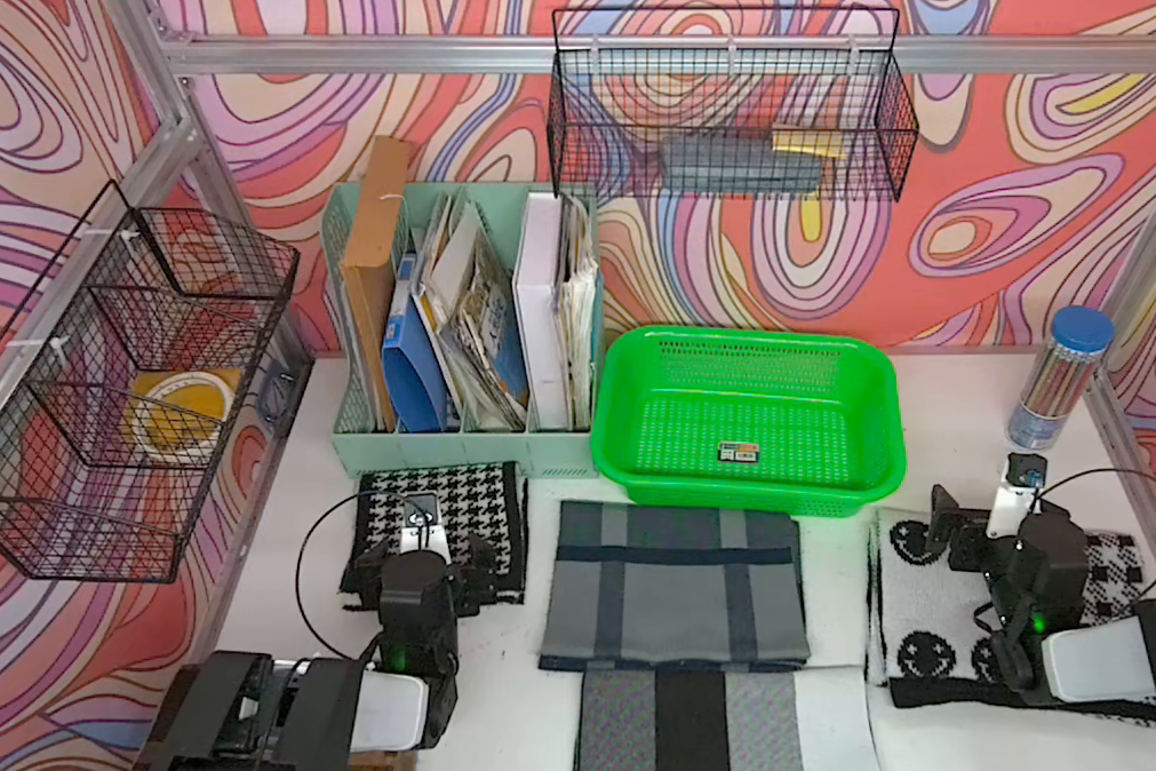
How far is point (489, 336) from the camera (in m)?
1.024
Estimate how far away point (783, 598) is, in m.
0.958
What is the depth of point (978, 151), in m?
1.031
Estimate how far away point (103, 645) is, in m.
0.840
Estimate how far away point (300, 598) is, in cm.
75.6
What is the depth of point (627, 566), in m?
0.978
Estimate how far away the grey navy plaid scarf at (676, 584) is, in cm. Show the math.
Endpoints: (548, 584), (804, 584)
Actual size ≈ 30.0 cm
Size in pixels = 804 − 548 = 256 px
Focal length ≈ 840 px
Depth = focal length × actual size / size in pixels = 840 × 30.0 / 256 = 98.4 cm
